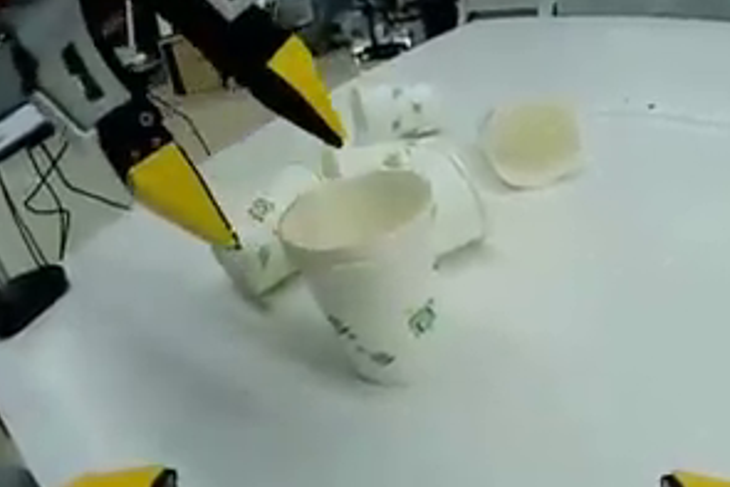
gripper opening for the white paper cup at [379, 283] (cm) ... 6
